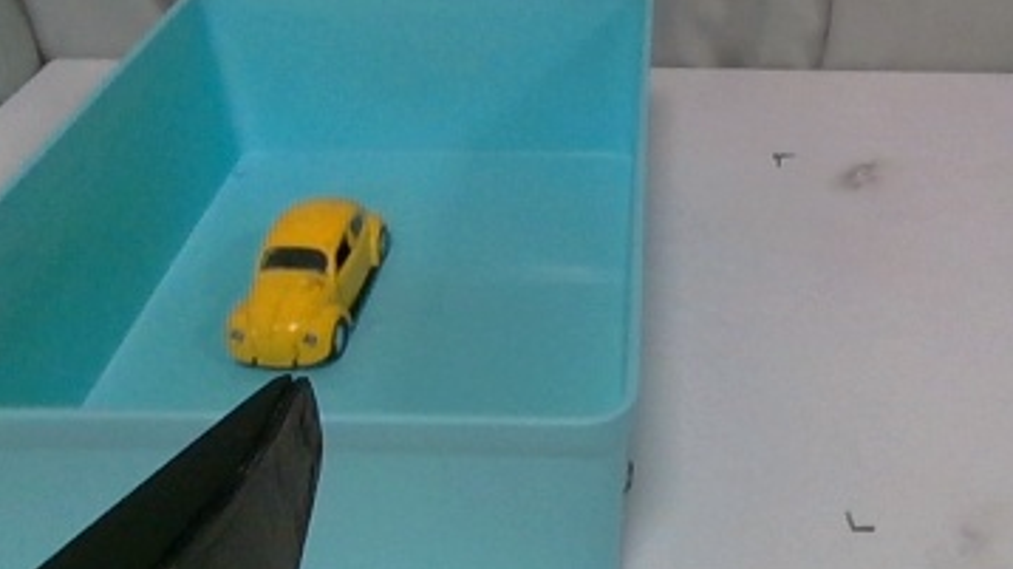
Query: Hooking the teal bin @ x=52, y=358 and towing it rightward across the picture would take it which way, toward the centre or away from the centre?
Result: toward the centre
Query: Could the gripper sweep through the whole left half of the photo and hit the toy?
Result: yes
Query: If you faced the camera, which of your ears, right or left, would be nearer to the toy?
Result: right
